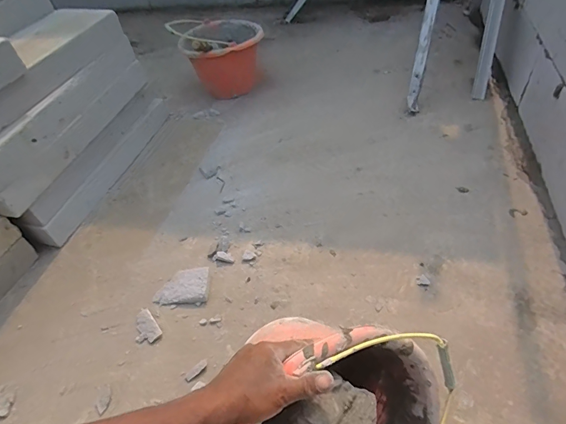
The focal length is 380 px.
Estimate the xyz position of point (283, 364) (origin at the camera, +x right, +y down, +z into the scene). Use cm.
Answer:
(0.0, 16.7, 41.4)

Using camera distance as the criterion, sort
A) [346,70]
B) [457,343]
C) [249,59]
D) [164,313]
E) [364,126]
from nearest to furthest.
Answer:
1. [457,343]
2. [164,313]
3. [364,126]
4. [249,59]
5. [346,70]

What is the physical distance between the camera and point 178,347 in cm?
76.9

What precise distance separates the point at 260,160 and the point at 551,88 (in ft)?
2.559

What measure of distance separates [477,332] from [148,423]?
24.67 inches

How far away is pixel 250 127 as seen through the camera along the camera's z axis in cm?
127.5

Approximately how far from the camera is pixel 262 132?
1.241 metres

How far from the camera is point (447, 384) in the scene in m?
0.511

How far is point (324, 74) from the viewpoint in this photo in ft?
4.807

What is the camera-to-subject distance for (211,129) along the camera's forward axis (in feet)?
4.245

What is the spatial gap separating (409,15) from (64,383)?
1880mm

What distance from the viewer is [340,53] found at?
1606mm

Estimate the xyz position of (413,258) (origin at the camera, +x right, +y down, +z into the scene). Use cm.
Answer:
(29.3, 10.4, 84.9)

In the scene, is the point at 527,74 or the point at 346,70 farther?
the point at 346,70

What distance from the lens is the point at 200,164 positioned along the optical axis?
115.5 centimetres

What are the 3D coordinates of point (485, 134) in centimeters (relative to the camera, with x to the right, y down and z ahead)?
(59.5, -22.9, 111.0)

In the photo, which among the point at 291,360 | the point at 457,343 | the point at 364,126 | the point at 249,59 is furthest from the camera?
the point at 249,59

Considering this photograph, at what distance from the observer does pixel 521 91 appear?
1133 mm

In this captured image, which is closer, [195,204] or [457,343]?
[457,343]

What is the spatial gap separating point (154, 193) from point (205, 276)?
1.247ft

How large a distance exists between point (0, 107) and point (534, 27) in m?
1.378

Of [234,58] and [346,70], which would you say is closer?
[234,58]

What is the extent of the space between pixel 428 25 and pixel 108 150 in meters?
1.028
